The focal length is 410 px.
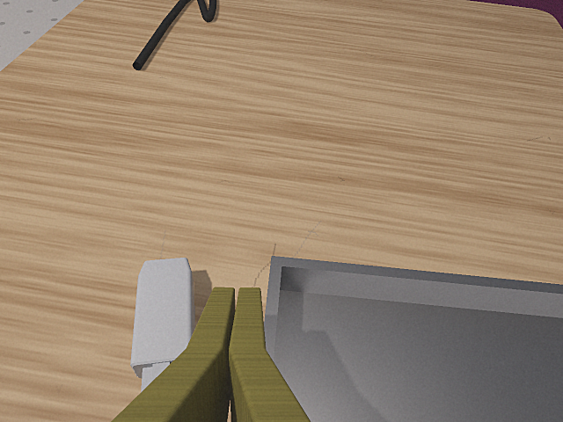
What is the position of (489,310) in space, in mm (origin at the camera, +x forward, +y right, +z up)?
(150, 77, -37)

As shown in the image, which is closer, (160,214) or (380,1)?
(160,214)

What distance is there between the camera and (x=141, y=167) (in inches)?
7.57

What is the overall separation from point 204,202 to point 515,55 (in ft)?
0.833

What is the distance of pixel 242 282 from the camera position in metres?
0.155

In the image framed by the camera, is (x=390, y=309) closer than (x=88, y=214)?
Yes

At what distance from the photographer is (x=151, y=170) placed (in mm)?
192

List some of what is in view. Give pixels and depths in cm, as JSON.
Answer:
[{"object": "plug", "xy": [162, 316], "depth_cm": 13.1}]

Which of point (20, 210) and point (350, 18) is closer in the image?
point (20, 210)

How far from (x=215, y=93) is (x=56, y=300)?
0.142 metres

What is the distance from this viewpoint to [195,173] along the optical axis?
0.192 m

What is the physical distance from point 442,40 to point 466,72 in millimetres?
44

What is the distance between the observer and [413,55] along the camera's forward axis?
0.282 meters

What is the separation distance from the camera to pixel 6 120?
0.685ft

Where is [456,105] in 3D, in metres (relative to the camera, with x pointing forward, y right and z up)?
(0.244, 0.105, 0.063)

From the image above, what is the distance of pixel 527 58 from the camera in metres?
0.290

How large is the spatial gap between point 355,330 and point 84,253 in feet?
0.351

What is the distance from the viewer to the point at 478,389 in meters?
0.131
